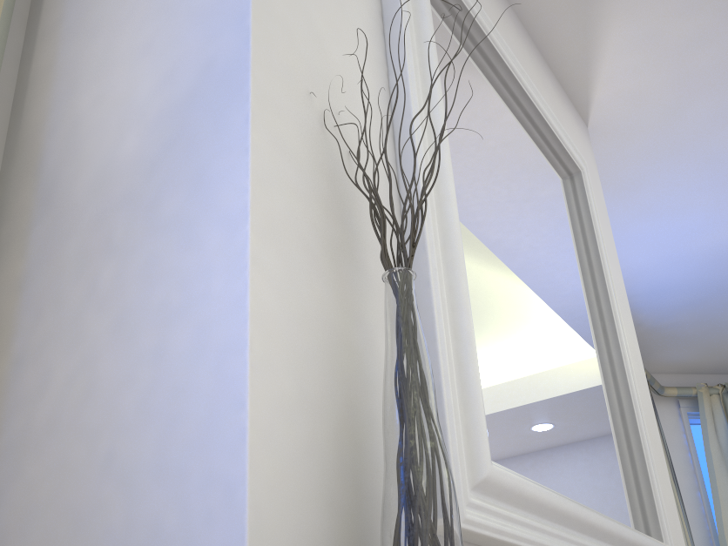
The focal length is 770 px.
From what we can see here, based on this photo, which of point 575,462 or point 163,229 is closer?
point 163,229

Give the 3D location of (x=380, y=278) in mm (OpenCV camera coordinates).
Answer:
(16, 6, 773)

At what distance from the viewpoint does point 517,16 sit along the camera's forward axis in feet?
5.78

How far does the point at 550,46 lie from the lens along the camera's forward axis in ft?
6.05

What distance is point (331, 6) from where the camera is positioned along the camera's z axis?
35.2 inches

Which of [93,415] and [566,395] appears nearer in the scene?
[93,415]

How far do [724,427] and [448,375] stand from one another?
3204 millimetres

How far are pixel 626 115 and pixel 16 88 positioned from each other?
157 centimetres

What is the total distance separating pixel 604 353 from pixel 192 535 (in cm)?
107

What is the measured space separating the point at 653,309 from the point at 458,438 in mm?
2552

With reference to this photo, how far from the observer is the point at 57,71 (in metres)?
0.92

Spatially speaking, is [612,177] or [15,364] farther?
[612,177]

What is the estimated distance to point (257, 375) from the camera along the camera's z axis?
0.56 meters

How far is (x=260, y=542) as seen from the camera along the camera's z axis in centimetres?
50

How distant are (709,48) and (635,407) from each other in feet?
3.17

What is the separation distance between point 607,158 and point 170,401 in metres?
1.88

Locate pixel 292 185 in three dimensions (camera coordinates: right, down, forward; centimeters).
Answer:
(-6, -8, 69)

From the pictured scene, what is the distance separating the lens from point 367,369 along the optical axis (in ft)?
2.27

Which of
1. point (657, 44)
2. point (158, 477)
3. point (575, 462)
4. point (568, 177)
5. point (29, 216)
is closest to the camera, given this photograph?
point (158, 477)

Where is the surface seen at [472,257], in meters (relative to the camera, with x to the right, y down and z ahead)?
(0.14, -0.02, 0.99)

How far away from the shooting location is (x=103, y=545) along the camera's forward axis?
56 cm

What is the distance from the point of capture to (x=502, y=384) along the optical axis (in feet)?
3.07

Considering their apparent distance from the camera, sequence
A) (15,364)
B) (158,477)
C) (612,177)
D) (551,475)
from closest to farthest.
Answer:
(158,477)
(15,364)
(551,475)
(612,177)
